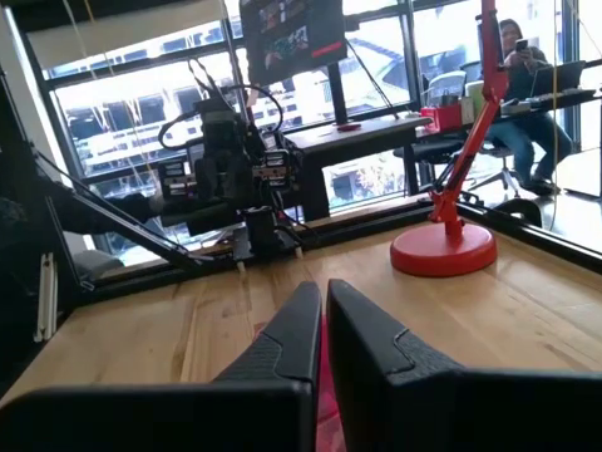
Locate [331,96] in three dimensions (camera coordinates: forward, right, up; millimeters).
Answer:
(1585, 118, 501)

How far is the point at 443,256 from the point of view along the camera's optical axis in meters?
0.551

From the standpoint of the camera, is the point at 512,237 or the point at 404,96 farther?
the point at 404,96

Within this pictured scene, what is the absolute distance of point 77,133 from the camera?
3.101 m

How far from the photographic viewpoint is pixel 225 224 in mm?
938

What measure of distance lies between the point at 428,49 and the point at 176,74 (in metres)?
2.058

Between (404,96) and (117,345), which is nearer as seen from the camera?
(117,345)

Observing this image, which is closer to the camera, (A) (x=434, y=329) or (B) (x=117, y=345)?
(A) (x=434, y=329)

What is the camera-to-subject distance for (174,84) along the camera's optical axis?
3088 millimetres

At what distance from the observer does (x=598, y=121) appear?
10.318ft

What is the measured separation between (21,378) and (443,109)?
7.697 feet

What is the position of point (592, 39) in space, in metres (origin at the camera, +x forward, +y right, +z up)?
(3.007, 2.091, 1.339)

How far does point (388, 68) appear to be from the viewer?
11.402ft

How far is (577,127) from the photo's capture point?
126.43 inches

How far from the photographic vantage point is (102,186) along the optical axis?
319.9 centimetres

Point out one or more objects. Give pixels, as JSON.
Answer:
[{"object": "box", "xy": [330, 403]}]

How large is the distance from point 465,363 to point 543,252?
0.866ft

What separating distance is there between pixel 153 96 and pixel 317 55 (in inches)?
85.87
